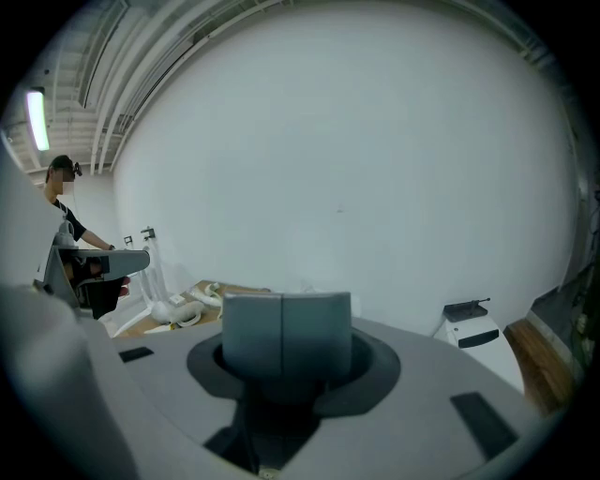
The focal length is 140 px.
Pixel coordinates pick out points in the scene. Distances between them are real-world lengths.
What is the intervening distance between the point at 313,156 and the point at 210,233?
70.1cm

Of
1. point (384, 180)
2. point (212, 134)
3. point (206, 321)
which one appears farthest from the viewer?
point (212, 134)

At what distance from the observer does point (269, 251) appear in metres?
0.68

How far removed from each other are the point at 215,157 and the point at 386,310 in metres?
1.19

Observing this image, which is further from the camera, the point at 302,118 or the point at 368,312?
the point at 368,312

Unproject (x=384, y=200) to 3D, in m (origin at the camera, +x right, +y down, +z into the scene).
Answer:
(0.336, -0.162, 0.479)

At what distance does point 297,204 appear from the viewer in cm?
58.2

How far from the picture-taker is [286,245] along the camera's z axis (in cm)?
64.6

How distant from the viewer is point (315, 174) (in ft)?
1.73

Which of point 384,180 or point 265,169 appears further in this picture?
point 265,169

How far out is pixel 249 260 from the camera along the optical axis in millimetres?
730

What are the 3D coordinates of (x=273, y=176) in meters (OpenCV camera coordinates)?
(-0.101, -0.285, 0.578)

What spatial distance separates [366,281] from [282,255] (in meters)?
0.40

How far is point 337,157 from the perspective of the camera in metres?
0.49

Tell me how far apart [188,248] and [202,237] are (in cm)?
20.6

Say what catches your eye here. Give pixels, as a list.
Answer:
- person [75, 225]

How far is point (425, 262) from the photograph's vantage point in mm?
485

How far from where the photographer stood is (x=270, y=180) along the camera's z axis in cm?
58.6
